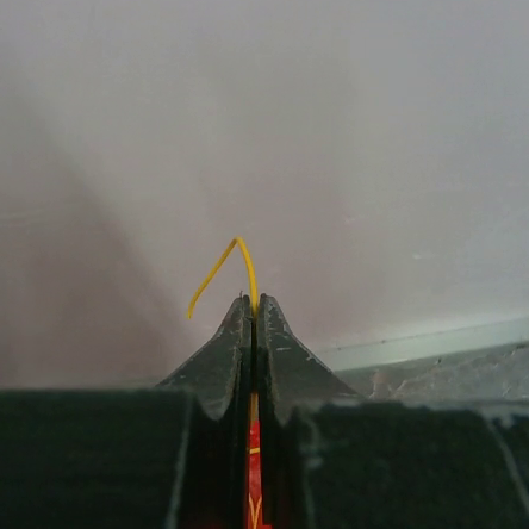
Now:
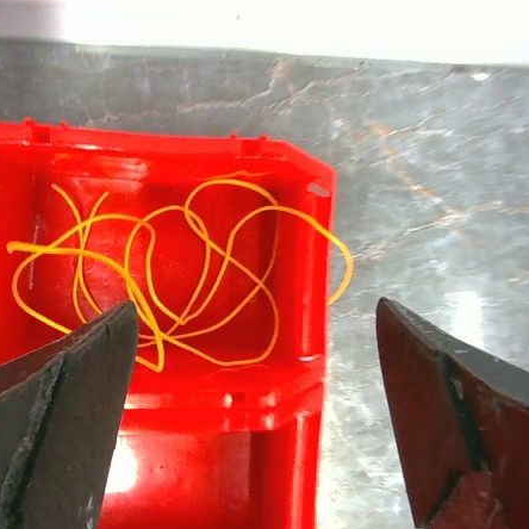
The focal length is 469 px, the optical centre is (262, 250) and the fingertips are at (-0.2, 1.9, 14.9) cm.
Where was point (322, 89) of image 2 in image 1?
[414, 384]
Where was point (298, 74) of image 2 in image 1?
[392, 377]
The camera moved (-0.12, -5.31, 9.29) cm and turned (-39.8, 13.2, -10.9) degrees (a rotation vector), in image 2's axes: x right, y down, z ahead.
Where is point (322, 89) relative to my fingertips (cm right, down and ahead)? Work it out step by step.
Same point in image 1: (414, 384)
Lens distortion: small, but there's too little parallax to triangulate reliably
Depth ≈ 29.5 cm
Right of the camera = (x - centre x) * depth / focal length = (322 - 262) * 29.5 / 469 = 3.8 cm
Down from the camera = (y - centre y) * depth / focal length = (89 - 250) * 29.5 / 469 = -10.1 cm
From the fingertips = (right, down, depth) - fingertips = (3.8, -10.1, 29.5) - (-0.2, 1.9, 14.9) = (4.0, -12.0, 14.6) cm
Between the fingers? no
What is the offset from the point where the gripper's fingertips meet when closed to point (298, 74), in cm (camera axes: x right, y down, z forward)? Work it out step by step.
Same point in image 1: (392, 377)
Lens distortion: small, but there's too little parallax to triangulate reliably
Depth ≈ 29.2 cm
Right of the camera = (x - centre x) * depth / focal length = (298 - 262) * 29.2 / 469 = 2.2 cm
Down from the camera = (y - centre y) * depth / focal length = (74 - 250) * 29.2 / 469 = -11.0 cm
From the fingertips = (right, down, depth) - fingertips = (2.2, -11.0, 29.2) - (-0.2, 1.9, 14.9) = (2.4, -12.9, 14.3) cm
Between the fingers? no
